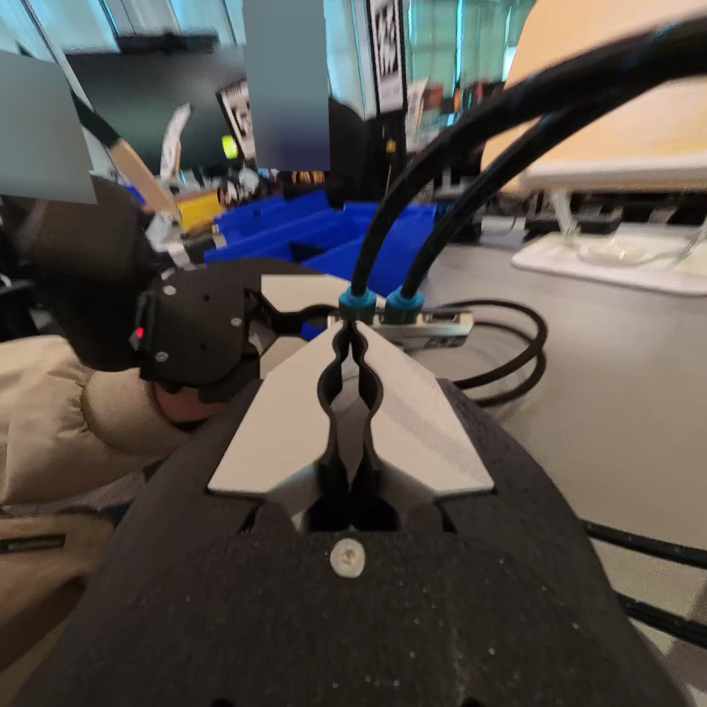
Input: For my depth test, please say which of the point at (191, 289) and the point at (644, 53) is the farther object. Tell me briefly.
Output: That would be the point at (191, 289).
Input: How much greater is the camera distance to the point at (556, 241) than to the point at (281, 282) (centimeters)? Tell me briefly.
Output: 30.3 centimetres behind.
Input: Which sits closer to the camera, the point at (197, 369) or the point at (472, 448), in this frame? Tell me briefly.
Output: The point at (472, 448), by the look of it.
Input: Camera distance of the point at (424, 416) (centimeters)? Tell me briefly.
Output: Roughly 8.2 centimetres.
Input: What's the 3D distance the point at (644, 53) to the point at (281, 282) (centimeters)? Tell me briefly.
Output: They're about 16.8 centimetres apart.
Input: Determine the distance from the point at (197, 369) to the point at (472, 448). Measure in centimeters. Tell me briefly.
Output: Around 14.3 centimetres, point to point.
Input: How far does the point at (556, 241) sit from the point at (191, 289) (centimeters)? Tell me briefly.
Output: Approximately 55.5 centimetres.
